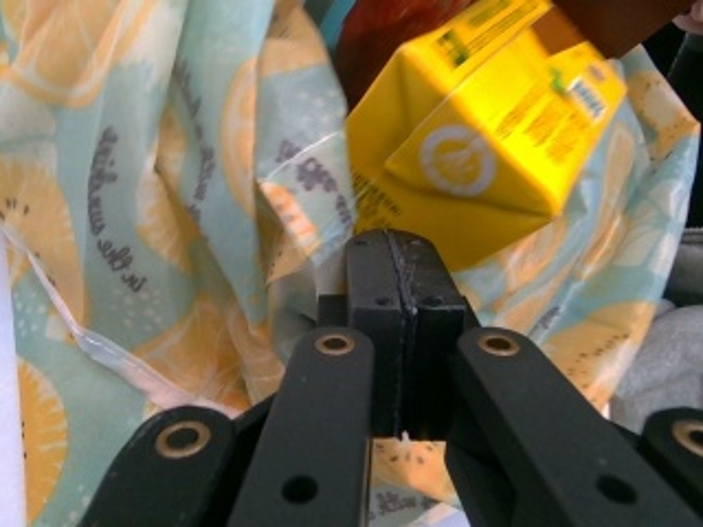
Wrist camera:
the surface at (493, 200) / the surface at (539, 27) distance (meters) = 0.05
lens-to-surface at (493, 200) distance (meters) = 0.09
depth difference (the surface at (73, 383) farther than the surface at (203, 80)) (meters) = 0.02
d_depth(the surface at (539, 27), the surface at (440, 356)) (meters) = 0.03
